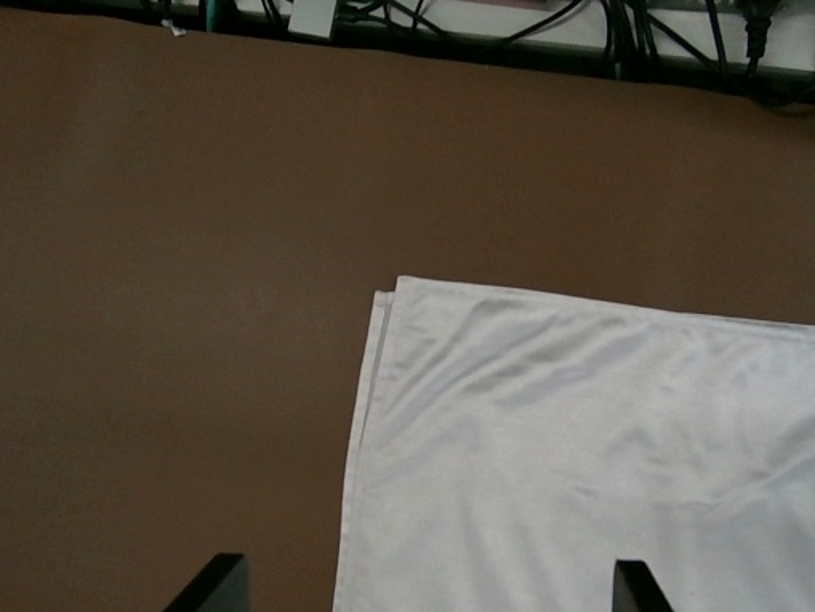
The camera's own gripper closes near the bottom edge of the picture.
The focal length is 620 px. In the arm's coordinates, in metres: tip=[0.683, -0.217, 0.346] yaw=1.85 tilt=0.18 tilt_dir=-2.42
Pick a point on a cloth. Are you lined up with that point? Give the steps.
Cloth: at (788, 470)
Going straight down, the gripper lands at: (492, 457)
Gap right in the image ≈ 0.235 m
Gap up in the image ≈ -0.014 m
Image right, in the arm's axes = (cos(yaw), sin(yaw)) = (cos(1.85), sin(1.85)) = (-0.276, 0.961)
Image up, in the arm's axes = (-sin(yaw), cos(yaw)) = (-0.961, -0.276)
Move = gap right * image right + gap up * image up = 0.235 * (-0.276, 0.961) + (-0.014) * (-0.961, -0.276) = (-0.051, 0.230) m
Goal = tip + move = (0.683, -0.217) + (-0.051, 0.230) = (0.632, 0.013) m
Distance to move = sqrt((-0.051)^2 + 0.230^2) = 0.236 m
Lined up (within 0.02 m)? 0.236 >= 0.02, so no
